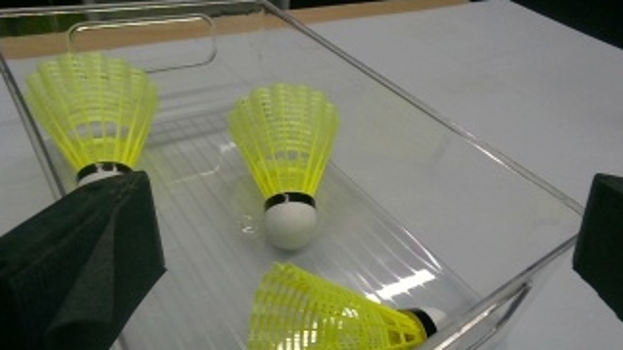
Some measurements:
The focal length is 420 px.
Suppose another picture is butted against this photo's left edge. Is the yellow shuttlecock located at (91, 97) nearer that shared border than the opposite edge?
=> yes
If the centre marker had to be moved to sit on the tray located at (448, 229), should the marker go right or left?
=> right
